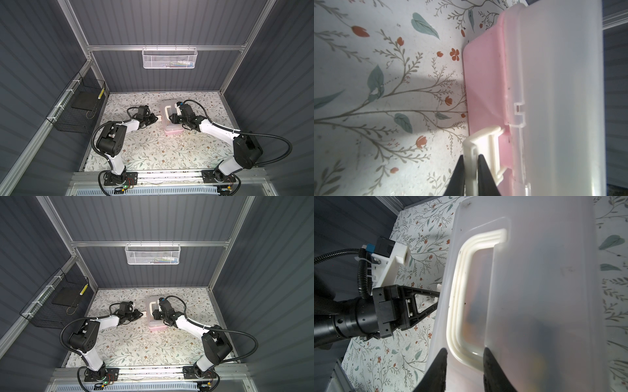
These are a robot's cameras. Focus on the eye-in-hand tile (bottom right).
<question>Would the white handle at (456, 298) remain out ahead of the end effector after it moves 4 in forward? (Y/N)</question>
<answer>N</answer>
